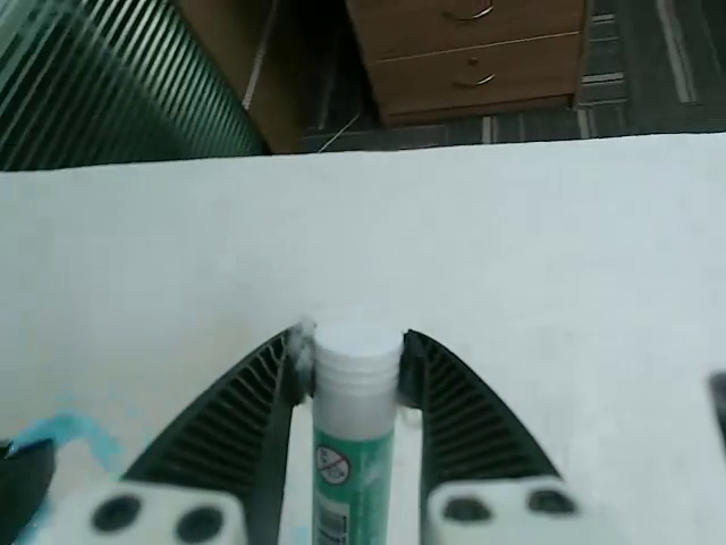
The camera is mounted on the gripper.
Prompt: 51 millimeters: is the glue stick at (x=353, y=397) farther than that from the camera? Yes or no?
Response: yes

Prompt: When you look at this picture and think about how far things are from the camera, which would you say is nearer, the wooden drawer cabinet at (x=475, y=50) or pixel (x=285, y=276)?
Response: pixel (x=285, y=276)

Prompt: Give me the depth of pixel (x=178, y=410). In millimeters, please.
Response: 406 millimeters

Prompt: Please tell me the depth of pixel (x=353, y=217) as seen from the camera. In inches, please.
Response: 17.9 inches

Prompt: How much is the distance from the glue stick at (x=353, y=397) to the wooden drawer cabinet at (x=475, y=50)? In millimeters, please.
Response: 1253 millimeters

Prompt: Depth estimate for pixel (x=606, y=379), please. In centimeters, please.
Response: 33.9 centimeters

